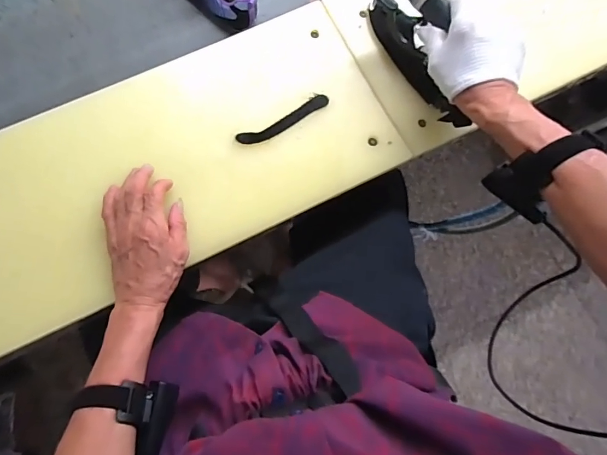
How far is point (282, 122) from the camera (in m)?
0.543
